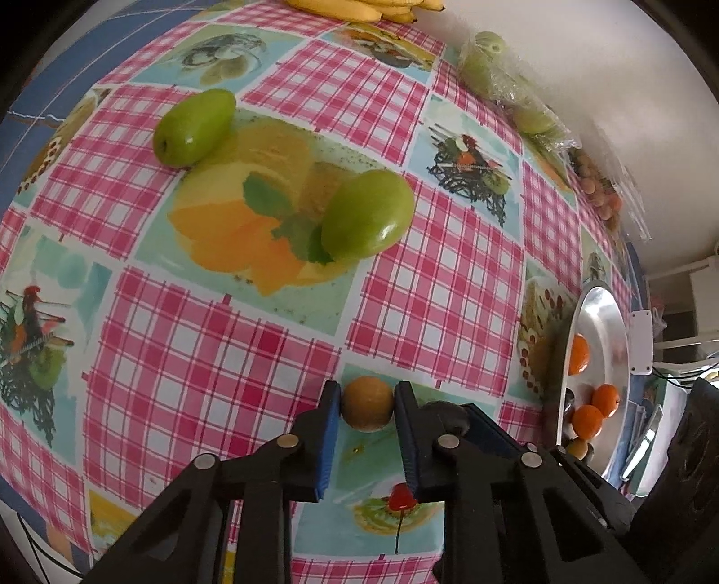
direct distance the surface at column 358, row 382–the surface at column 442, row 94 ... 27.3 cm
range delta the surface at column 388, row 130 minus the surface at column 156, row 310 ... 6.3 cm
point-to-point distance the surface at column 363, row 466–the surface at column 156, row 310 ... 13.2 cm
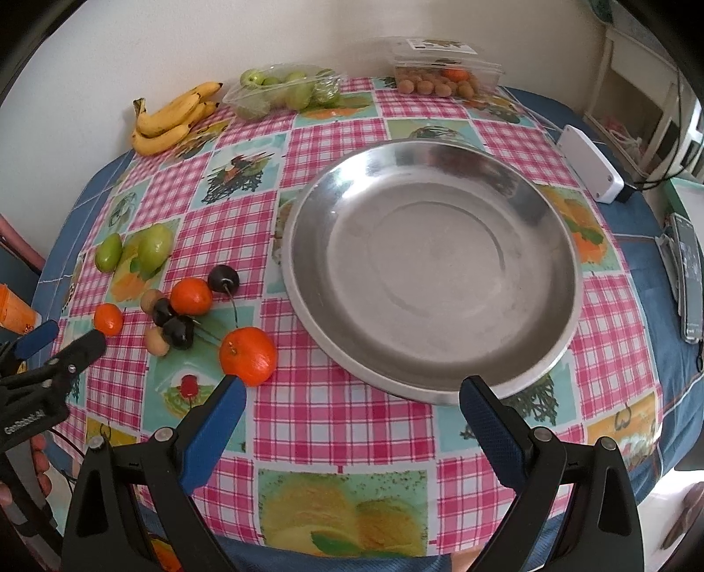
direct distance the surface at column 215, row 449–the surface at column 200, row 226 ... 25.8 cm
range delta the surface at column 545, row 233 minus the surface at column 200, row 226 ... -7.1 cm
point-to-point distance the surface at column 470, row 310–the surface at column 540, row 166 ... 23.8 cm
